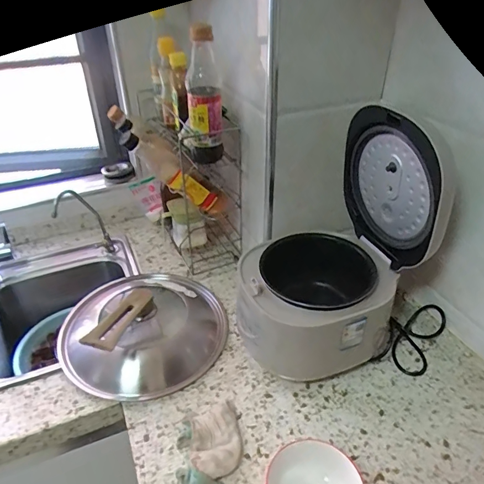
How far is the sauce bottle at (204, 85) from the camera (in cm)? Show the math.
Endpoints: (199, 22), (203, 164)
Physical size ≈ 26.5 cm
Size in the image = √((203 - 199)² + (164 - 22)²) = 142 px
Focal length ≈ 410 px
Depth = focal length · physical size / size in the image = 410 · 26.5 / 142 = 76.5 cm
